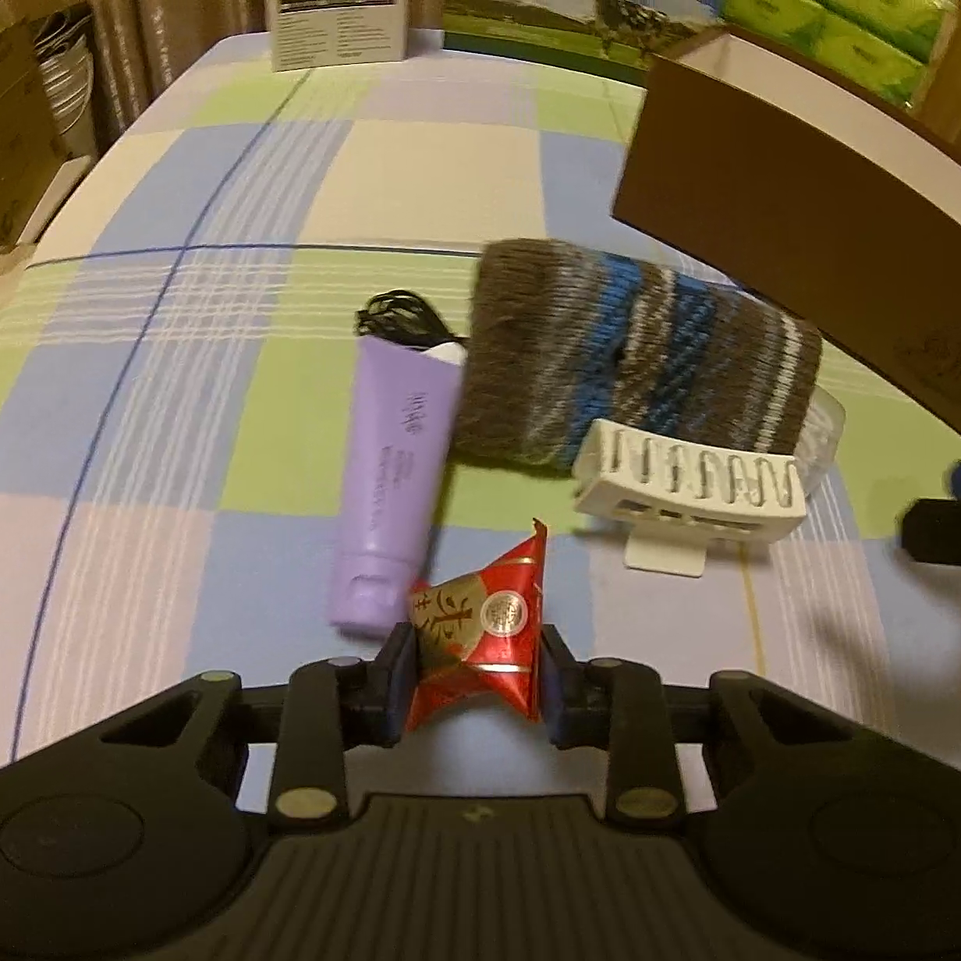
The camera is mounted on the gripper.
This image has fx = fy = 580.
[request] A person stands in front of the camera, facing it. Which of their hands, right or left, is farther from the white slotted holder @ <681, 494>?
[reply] right
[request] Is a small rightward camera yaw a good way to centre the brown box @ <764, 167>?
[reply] yes
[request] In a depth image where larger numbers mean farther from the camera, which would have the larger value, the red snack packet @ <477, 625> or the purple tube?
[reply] the purple tube
